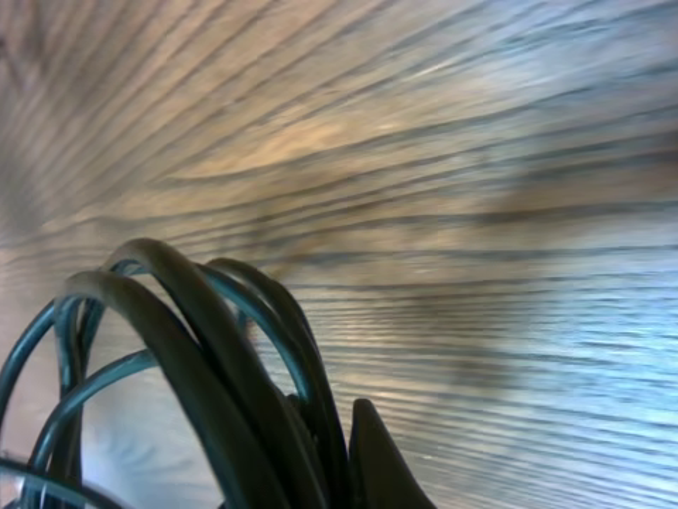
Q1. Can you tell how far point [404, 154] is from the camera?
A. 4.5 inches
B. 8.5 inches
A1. A.

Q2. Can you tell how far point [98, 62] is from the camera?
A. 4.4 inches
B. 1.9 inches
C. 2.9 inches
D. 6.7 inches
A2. D.

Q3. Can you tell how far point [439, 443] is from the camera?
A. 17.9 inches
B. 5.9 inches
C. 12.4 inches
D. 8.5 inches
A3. B.

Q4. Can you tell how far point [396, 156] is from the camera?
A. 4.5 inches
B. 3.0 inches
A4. A.

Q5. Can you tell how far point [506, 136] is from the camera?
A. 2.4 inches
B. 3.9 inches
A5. B.

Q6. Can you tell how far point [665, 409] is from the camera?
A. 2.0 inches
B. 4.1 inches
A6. B.

